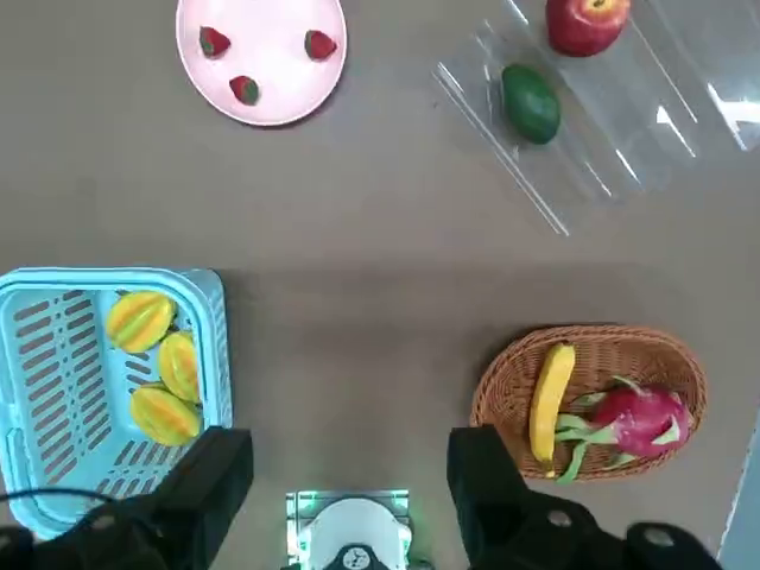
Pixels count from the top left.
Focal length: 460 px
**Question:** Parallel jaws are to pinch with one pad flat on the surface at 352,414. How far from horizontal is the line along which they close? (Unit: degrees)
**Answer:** 90

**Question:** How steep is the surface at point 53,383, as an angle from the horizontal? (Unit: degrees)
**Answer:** 85

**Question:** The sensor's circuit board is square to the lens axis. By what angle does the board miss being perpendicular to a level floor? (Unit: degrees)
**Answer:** 75

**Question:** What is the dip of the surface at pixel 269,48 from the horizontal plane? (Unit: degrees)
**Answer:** 1

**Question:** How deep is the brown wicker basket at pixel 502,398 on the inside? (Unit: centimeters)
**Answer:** 5.6

